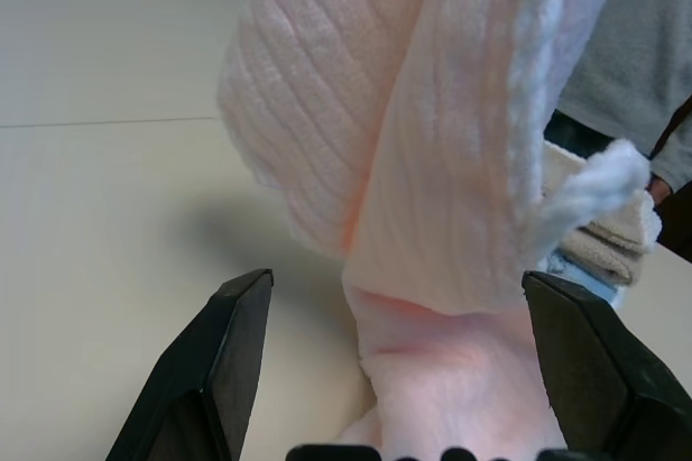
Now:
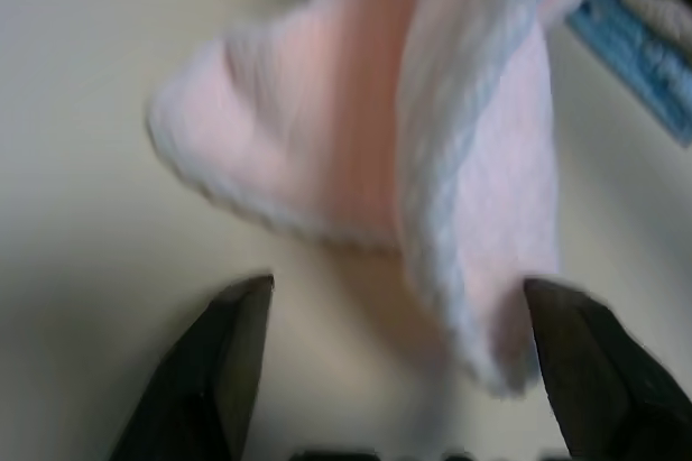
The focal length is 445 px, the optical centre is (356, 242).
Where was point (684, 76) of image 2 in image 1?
[562, 269]
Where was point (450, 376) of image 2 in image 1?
out of view
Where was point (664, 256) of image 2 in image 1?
hidden
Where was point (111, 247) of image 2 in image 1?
out of view
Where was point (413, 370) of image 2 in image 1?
out of view
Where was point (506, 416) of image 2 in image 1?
out of view
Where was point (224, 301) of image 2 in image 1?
on the gripper
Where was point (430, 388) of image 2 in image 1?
out of view
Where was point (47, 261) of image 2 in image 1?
out of view
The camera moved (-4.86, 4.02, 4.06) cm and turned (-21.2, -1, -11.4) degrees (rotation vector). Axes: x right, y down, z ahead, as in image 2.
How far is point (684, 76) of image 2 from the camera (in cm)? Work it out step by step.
Match in image 1: (562, 269)
Lens distortion: small
With the camera's turn undone = (562, 269) rotated by (21.2, 1, 11.4) degrees = (585, 144)
Disparity in x = 585 − 684 = -99 px
Pixels from centre = 585 − 356 = 229 px
Depth = (focal length × move right − pixels from centre × move ahead) / disparity = (445 × (-4.86) − 229 × 4.06) / (-99) = (-2162.7 − 929.74) / (-99) = -3092.44 / (-99) = 31.2 cm
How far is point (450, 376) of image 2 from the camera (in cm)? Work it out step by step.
Match in image 1: out of view, so can't triangulate
Estimated depth ≈ 14.0 cm
